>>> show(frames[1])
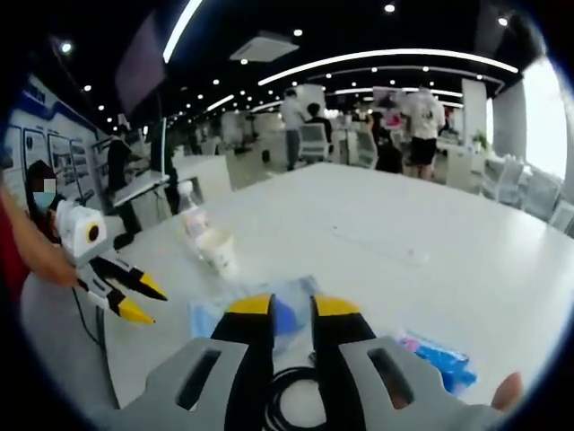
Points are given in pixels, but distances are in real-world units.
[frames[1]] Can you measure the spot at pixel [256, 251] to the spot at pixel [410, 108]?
Roughly 249.5 cm.
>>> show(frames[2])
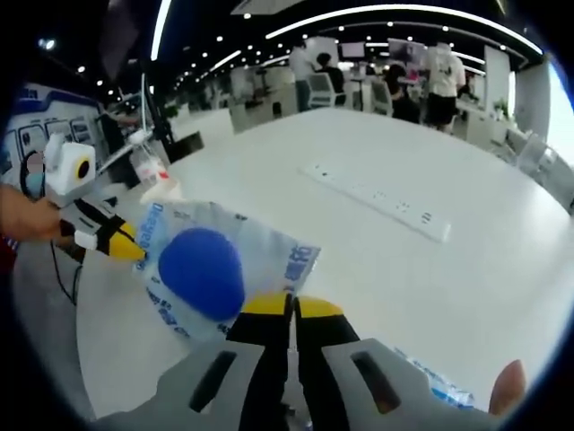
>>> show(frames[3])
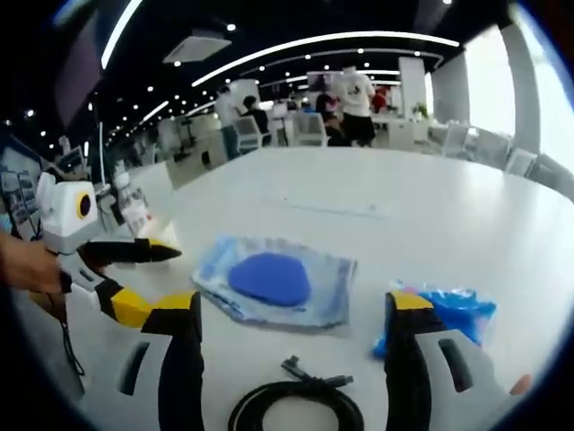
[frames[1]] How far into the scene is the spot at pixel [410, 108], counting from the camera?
Roughly 177.5 cm.
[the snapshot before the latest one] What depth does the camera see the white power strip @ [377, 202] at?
Roughly 26.9 cm.
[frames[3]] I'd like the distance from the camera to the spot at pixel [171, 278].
Roughly 25.5 cm.
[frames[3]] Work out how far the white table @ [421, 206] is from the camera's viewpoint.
Roughly 33.8 cm.
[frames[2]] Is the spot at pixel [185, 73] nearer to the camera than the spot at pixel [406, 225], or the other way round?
The spot at pixel [406, 225].
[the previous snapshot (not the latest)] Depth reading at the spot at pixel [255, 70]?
Roughly 416.5 cm.
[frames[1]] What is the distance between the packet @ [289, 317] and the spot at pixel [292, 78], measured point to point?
Roughly 576.4 cm.
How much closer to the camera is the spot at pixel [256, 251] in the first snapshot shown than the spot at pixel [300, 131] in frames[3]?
209.9 cm.
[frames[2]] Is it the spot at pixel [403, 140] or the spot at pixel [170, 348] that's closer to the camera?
The spot at pixel [170, 348].
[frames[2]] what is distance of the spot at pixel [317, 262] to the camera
Roughly 20.6 cm.
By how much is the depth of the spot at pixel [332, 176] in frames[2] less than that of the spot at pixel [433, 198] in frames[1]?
21.3 cm.
